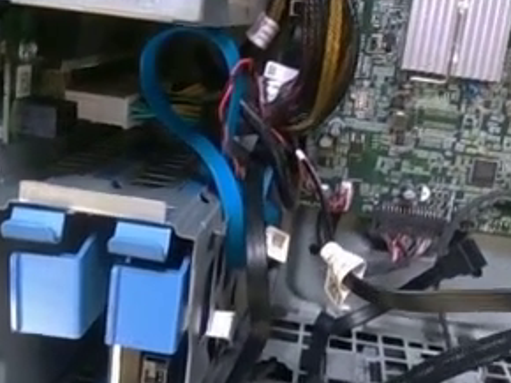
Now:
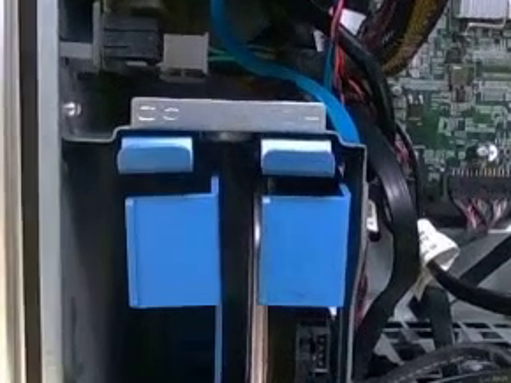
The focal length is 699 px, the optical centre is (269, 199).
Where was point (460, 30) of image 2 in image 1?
[404, 81]
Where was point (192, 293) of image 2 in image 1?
[60, 328]
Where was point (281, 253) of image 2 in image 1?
[125, 309]
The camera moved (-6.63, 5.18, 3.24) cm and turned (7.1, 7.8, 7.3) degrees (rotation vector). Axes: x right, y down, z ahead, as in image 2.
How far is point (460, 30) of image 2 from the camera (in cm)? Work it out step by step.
Match in image 1: (404, 81)
Lens distortion: small
Corrected for the turn = (404, 81) rotated by (-7.1, -7.8, -7.3) degrees = (296, 160)
Disparity in x = 296 − 460 = -164 px
Pixels from centre = 296 − 269 = 27 px
Depth = (focal length × move right − pixels from centre × move ahead) / disparity = (699 × (-6.63) − 27 × 3.24) / (-164) = (-4634.37 − 87.48) / (-164) = -4721.85 / (-164) = 28.8 cm
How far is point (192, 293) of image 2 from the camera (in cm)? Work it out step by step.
Match in image 1: (60, 328)
Lens distortion: small
Corrected for the turn = (60, 328) rotated by (-7.1, -7.8, -7.3) degrees = (-32, 464)
Disparity in x = -32 − 192 = -224 px
Pixels from centre = -32 − 269 = -301 px
Depth = (focal length × move right − pixels from centre × move ahead) / disparity = (699 × (-6.63) − (-301) × 3.24) / (-224) = (-4634.37 − (-975.24)) / (-224) = -3659.13 / (-224) = 16.3 cm
